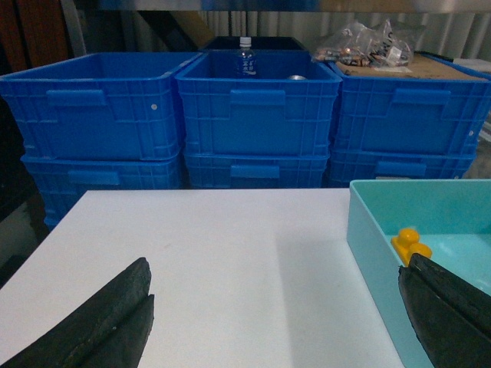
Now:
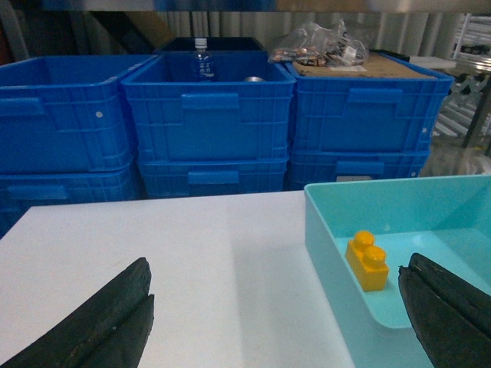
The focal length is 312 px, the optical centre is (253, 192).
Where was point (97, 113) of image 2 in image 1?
[152, 106]
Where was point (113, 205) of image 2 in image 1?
[160, 192]
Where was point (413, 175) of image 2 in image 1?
[456, 178]
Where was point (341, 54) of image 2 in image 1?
[385, 55]
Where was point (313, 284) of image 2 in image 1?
[355, 277]
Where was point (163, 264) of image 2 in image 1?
[210, 249]
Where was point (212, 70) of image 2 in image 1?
[255, 68]
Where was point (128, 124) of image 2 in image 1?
[178, 117]
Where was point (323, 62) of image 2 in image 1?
[367, 62]
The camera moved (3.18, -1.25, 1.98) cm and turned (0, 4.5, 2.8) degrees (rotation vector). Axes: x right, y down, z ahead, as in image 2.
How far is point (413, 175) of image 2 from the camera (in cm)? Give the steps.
Same point in image 1: (456, 178)
Lens distortion: small
With the camera's turn undone = (456, 178) rotated by (0, -4.5, -2.8) degrees = (422, 170)
Shift in x = 422 - 413 = 9 px, too small to triangulate
Depth by eye: about 71.5 cm
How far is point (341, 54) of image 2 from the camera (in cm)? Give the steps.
Same point in image 1: (385, 55)
Lens distortion: small
With the camera's turn undone = (385, 55) rotated by (0, -4.5, -2.8) degrees = (350, 53)
Shift in x = 350 - 341 = 9 px, too small to triangulate
Depth by eye: about 78.7 cm
